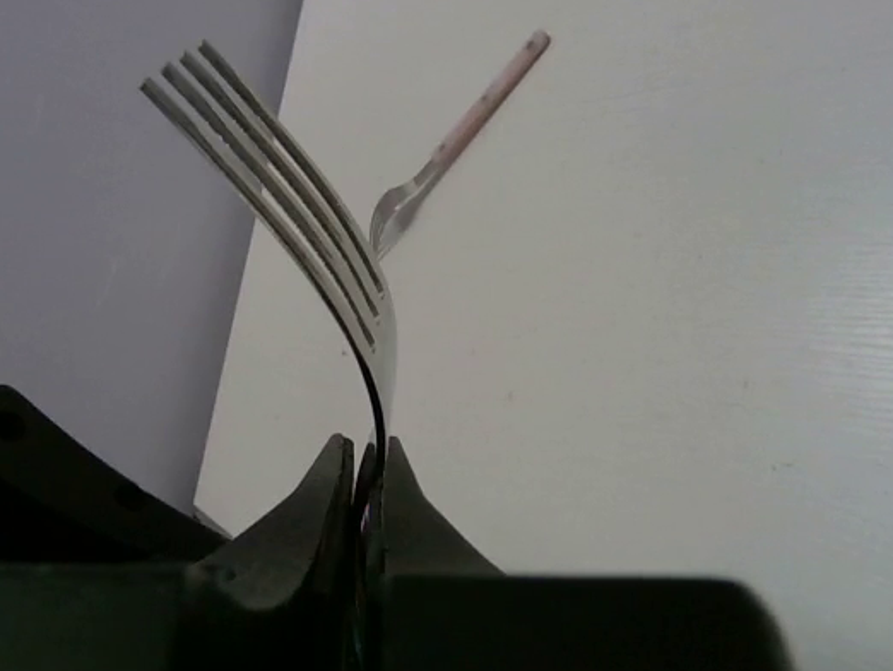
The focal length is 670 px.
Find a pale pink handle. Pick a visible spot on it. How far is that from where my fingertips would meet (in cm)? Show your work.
Where the fingertips would meet: at (368, 453), depth ≈ 14.9 cm
Pale pink handle: at (478, 115), depth ≈ 48.4 cm
Ahead = object depth - fingertip depth = 48.4 - 14.9 = 33.5 cm
Right of the fingertips ≈ 6.5 cm
Down from the fingertips ≈ -20.7 cm
Straight-line distance = √(ahead² + right² + down²) = √(33.5² + 6.5² + (-20.7)²) = 39.9 cm
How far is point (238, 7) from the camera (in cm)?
76.8
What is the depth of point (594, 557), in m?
0.354
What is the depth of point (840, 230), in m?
0.287
